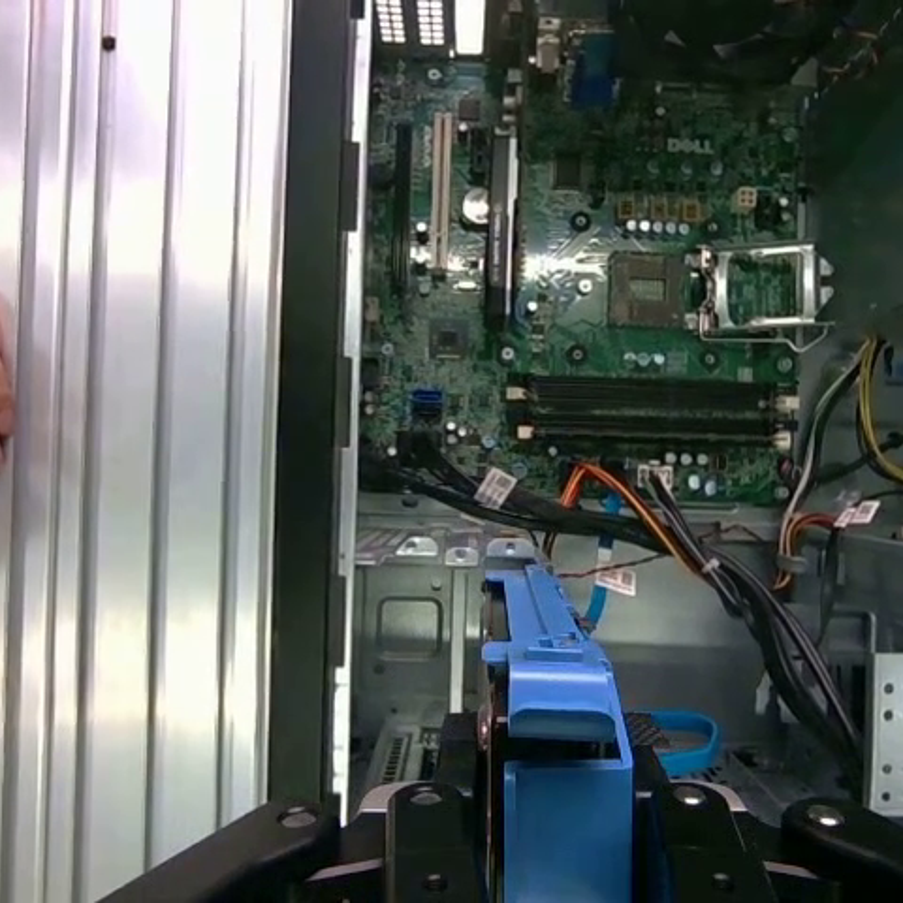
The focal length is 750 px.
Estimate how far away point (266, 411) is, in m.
0.42
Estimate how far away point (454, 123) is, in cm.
41.2
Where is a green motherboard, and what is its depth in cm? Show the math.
Position in the image: (595, 367)
Edges: (569, 459), (593, 99)
Apparent span = √((593 − 569)² + (459 − 99)²) = 361 px
Physical span ≈ 20.4 cm
Depth = focal length × physical span / apparent span = 750 × 20.4 / 361 = 42.4 cm
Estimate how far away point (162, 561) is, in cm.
42.4
